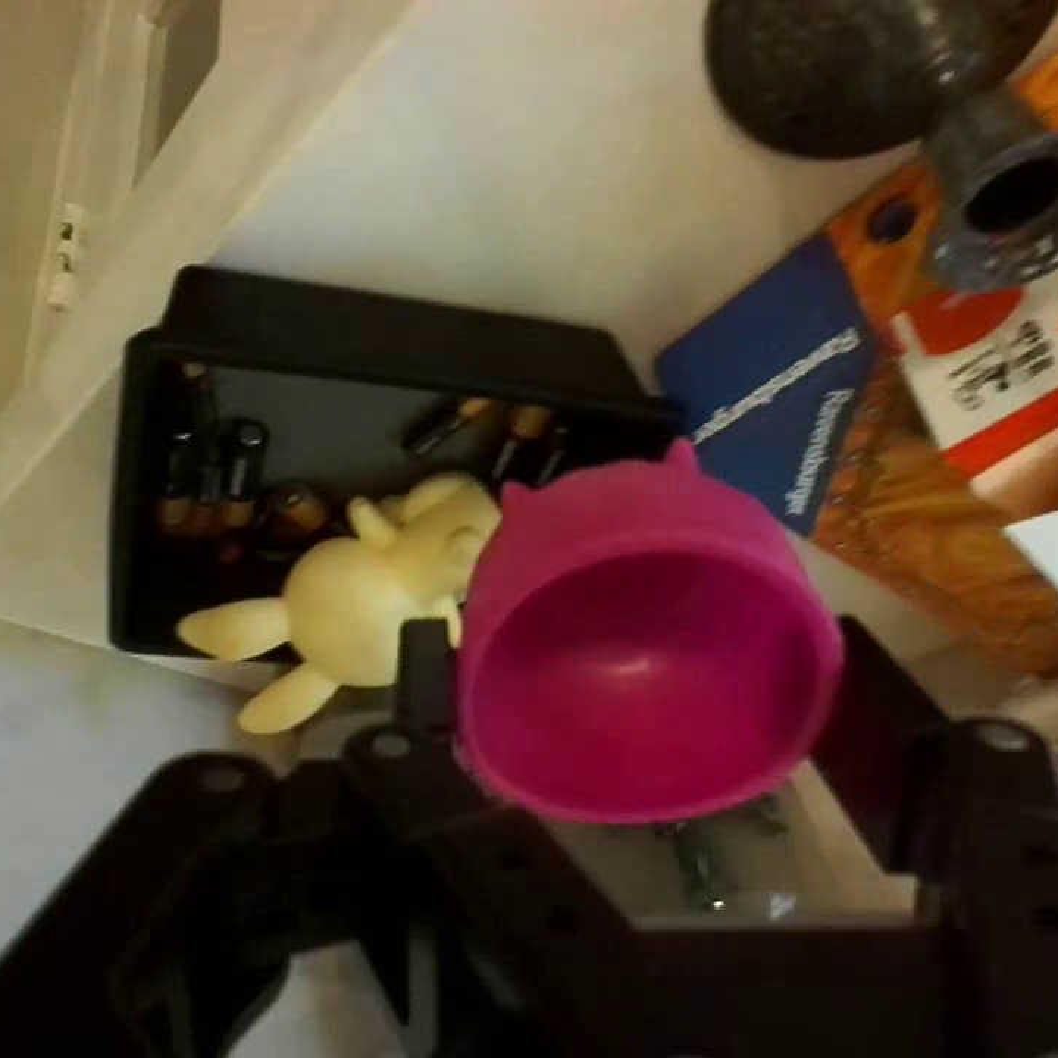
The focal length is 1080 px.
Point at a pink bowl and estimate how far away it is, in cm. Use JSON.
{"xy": [644, 691], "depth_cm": 18.1}
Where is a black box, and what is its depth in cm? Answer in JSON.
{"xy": [403, 338], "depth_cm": 31.7}
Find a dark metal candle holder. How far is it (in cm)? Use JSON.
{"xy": [1011, 191], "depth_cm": 23.8}
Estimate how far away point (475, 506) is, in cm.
39.4
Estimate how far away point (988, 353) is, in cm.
27.3
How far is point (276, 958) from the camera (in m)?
0.118
